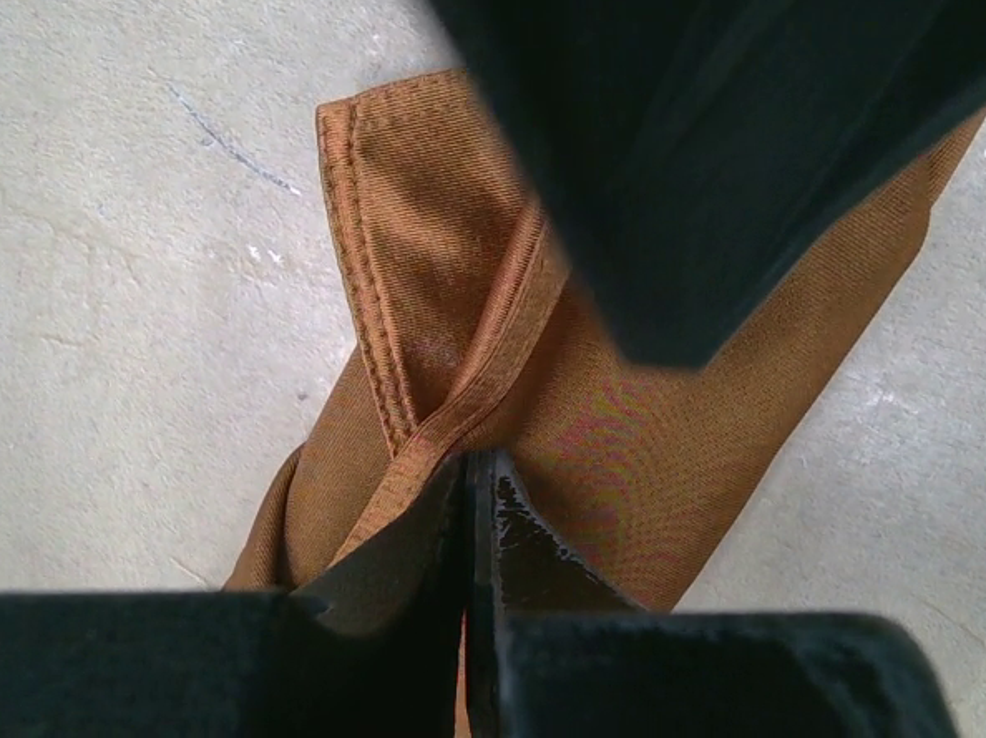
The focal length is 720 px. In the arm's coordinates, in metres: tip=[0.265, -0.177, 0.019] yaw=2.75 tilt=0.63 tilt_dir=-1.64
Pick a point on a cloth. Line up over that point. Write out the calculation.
Cloth: pixel (483, 369)
Going straight down, the gripper lands at: (491, 451)
Error right in the picture: about 0.003 m
Error up in the picture: about 0.023 m
Picture right, in the arm's axes = (cos(yaw), sin(yaw)) = (cos(2.75), sin(2.75)) = (-0.924, 0.382)
Picture up, in the arm's axes = (-sin(yaw), cos(yaw)) = (-0.382, -0.924)
Move = error right * picture right + error up * picture up = 0.003 * (-0.924, 0.382) + 0.023 * (-0.382, -0.924) = (-0.012, -0.020) m
New position = tip + move = (0.265, -0.177) + (-0.012, -0.020) = (0.253, -0.197) m
Distance to move = sqrt((-0.012)^2 + (-0.020)^2) = 0.023 m
Lined up before moving (within 0.02 m)? 0.023 >= 0.02, so no
